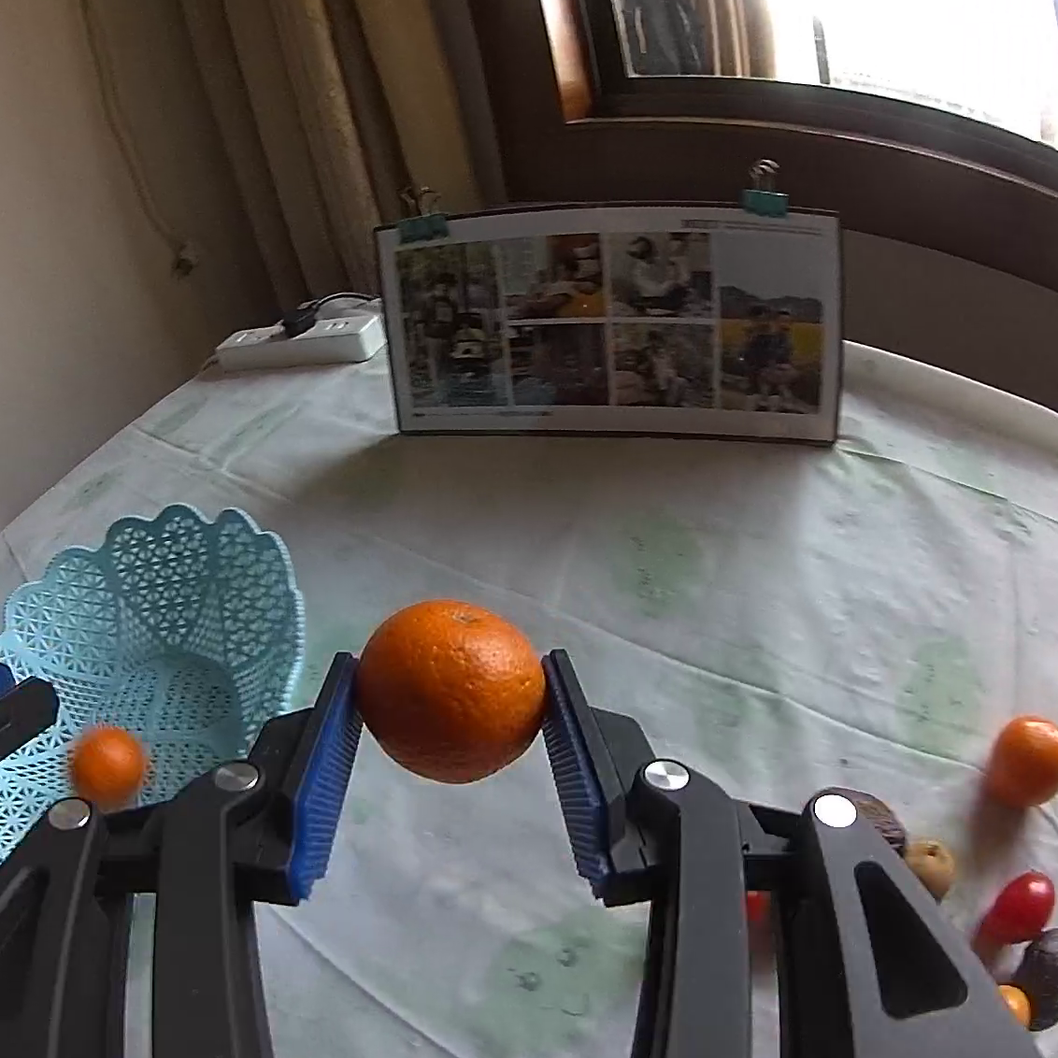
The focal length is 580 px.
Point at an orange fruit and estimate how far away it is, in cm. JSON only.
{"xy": [448, 678], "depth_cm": 9.9}
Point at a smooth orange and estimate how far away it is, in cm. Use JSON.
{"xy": [106, 762], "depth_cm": 18.7}
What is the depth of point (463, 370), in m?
0.364
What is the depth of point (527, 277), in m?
0.325
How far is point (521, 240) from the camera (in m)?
0.316
